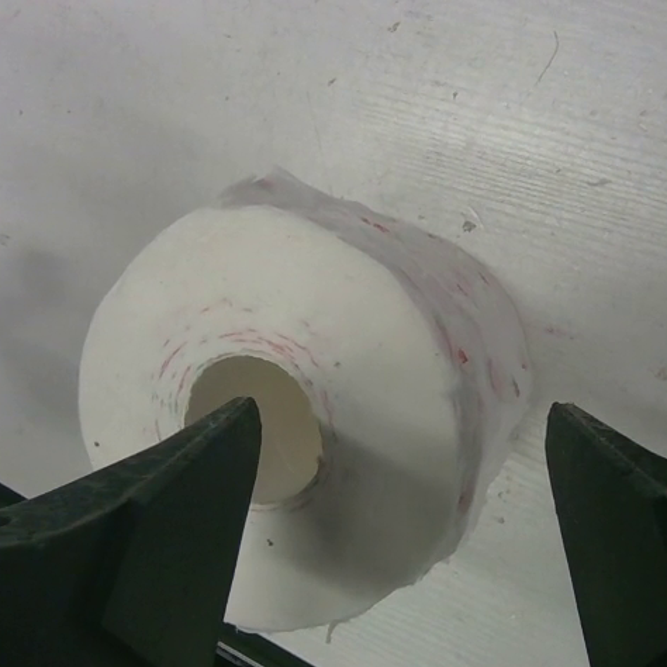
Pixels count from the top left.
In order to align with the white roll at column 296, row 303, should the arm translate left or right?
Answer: Left
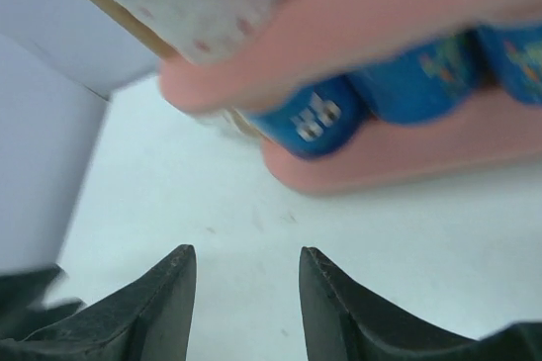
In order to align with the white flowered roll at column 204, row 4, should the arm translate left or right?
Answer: Left
